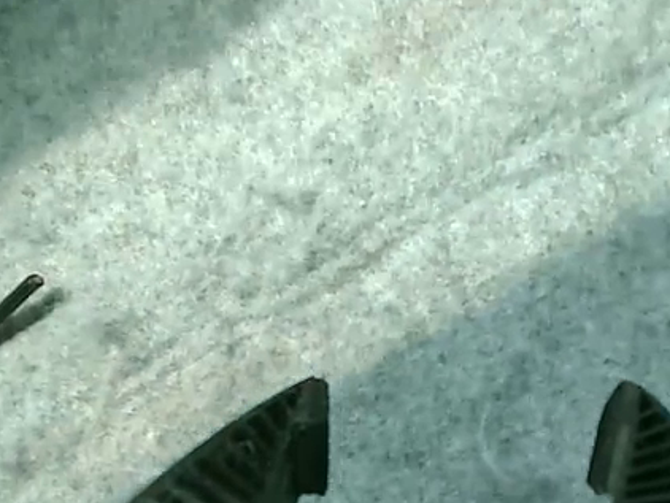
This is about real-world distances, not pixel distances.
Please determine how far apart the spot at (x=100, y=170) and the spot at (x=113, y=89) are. 2 centimeters
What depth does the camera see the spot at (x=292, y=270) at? 18 centimeters
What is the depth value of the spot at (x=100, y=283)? 19 centimeters
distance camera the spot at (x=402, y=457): 16 centimeters
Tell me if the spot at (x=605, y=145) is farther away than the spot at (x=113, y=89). no
